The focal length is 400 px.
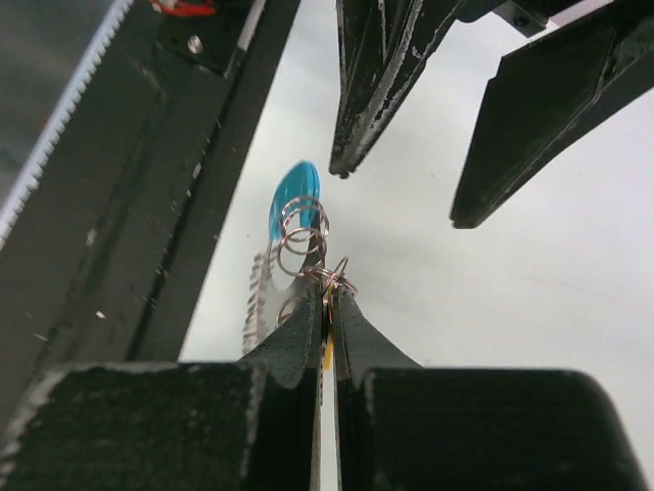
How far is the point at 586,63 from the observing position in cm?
13.2

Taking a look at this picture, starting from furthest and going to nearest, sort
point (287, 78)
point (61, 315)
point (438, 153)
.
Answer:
point (438, 153)
point (287, 78)
point (61, 315)

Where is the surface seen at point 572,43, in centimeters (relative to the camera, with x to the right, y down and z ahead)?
(8.1, -6.8, 13.2)

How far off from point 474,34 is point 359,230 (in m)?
0.362

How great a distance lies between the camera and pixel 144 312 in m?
0.343

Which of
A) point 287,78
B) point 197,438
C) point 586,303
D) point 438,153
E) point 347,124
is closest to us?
point 197,438

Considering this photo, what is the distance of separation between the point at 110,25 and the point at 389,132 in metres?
0.309

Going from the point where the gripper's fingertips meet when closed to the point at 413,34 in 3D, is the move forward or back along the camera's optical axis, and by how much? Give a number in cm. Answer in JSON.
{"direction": "back", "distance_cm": 2.7}

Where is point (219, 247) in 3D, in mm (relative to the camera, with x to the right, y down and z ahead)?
(-107, 0, 380)

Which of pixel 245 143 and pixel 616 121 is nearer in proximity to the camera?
pixel 245 143

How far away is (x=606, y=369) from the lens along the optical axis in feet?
1.715

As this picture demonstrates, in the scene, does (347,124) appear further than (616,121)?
No

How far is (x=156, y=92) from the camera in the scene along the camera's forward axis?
1.258 feet

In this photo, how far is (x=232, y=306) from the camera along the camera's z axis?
0.372 m

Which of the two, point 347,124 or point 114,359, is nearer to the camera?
point 347,124

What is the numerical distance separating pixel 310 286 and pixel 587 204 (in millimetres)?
586

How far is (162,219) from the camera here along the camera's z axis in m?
0.363

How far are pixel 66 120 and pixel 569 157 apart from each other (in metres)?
0.634

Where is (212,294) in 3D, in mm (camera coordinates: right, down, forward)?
(-110, 43, 368)

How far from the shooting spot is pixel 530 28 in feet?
0.513

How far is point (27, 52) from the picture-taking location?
350 mm

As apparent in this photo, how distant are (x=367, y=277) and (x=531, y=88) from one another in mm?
300

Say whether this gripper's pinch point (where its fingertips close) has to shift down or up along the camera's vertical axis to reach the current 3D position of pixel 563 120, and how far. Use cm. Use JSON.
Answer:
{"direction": "up", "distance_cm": 6.1}

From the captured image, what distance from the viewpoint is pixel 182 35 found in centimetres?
40.3

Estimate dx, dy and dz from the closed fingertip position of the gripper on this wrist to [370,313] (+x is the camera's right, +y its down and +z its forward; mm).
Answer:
(42, 52, 270)

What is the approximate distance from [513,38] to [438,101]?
204 millimetres

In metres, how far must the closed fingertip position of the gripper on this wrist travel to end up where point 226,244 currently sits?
0.254
